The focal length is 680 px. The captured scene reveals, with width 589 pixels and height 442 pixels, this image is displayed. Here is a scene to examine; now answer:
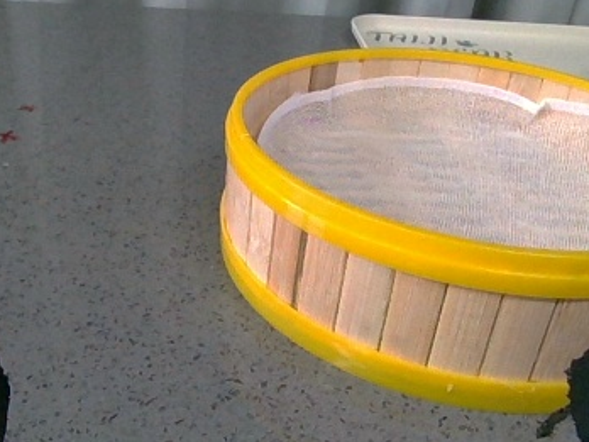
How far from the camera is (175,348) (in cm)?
25.6

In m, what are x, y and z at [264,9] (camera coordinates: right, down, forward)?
(-0.033, -0.231, 0.744)

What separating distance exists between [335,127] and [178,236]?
10.8 centimetres

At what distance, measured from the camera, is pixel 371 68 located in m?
0.388

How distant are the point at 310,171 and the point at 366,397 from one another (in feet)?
0.400

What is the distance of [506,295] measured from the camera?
0.719 feet

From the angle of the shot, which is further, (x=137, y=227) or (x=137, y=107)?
(x=137, y=107)

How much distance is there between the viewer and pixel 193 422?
0.224 meters

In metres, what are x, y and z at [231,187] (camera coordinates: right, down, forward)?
(-0.027, -0.014, 0.285)

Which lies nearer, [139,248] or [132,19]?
[139,248]

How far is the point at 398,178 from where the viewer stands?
1.099ft

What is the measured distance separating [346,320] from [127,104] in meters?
0.296

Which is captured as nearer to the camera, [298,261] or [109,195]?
[298,261]

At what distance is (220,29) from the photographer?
68.9 cm

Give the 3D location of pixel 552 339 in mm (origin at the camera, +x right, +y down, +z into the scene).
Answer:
(84, 39, 230)

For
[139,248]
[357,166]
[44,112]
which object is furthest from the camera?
[44,112]

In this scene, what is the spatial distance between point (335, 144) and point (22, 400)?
0.206 m

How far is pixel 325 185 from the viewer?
31.9 centimetres

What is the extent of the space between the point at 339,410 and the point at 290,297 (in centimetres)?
4.5

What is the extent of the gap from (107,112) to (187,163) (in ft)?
0.315

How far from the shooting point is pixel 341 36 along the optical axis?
69.6cm

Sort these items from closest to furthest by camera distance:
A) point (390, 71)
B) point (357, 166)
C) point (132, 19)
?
point (357, 166)
point (390, 71)
point (132, 19)

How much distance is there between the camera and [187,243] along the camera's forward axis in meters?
0.323
